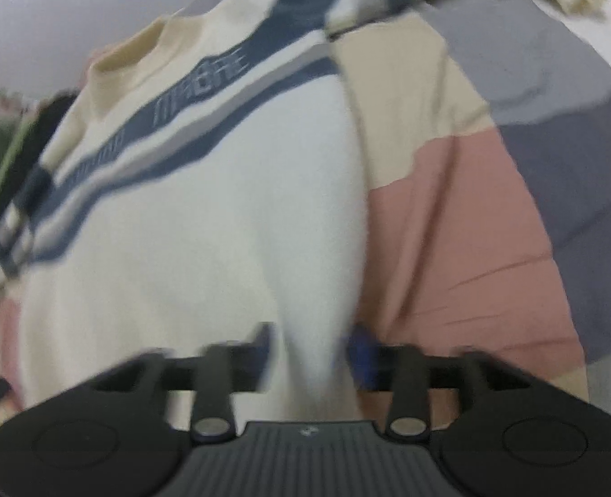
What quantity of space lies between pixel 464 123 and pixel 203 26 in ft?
1.275

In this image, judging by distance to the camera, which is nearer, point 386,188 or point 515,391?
point 515,391

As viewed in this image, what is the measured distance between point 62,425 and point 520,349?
6.93 inches

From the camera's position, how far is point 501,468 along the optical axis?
41mm

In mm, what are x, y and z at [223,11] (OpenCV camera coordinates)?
(-117, -332, 375)

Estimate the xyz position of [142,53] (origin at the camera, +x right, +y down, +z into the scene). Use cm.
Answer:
(-23.8, -28.3, 38.8)

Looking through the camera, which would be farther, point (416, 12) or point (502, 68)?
point (416, 12)

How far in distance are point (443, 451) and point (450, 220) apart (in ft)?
0.497

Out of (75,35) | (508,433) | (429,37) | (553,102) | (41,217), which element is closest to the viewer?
(508,433)

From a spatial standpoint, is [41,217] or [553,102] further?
[41,217]

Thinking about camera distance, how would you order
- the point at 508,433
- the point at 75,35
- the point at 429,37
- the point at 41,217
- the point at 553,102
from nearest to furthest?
1. the point at 508,433
2. the point at 553,102
3. the point at 429,37
4. the point at 41,217
5. the point at 75,35

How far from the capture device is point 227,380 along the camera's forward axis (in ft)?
0.242

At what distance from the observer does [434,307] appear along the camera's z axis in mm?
165

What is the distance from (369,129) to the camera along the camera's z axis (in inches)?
8.62

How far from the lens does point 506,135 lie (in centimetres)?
18.0

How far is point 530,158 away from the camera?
0.554 feet

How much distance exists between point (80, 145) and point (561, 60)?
607mm

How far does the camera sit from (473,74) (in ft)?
0.667

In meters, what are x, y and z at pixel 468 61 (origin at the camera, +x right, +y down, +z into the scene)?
(0.126, -0.146, 0.210)

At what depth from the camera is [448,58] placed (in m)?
0.218

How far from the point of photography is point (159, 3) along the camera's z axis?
1047 mm

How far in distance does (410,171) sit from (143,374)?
180 millimetres

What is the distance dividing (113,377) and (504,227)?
0.188m
